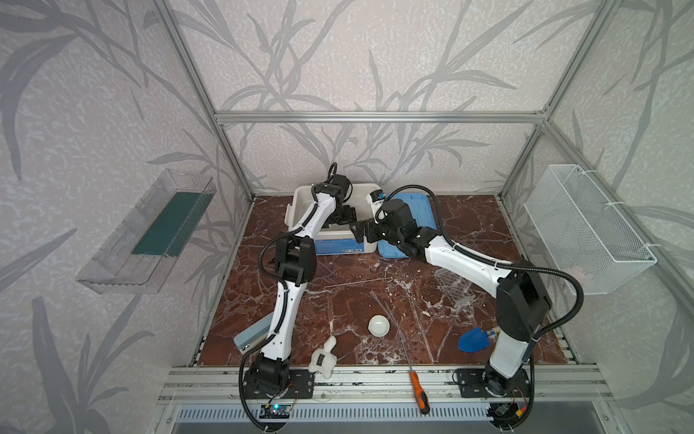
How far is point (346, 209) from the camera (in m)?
0.98
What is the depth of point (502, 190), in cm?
125.2
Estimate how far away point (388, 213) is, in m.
0.67
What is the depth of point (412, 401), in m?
0.73
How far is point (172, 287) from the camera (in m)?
0.79
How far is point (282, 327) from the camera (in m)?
0.66
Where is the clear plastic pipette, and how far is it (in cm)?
(372, 293), 93.1 cm
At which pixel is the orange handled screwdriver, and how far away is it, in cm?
(423, 402), 70.2 cm
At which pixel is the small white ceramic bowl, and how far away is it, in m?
(378, 326), 0.847 m
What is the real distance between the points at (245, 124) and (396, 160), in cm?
61.2
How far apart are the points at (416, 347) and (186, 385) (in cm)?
67.5
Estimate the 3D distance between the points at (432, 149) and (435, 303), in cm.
61.1
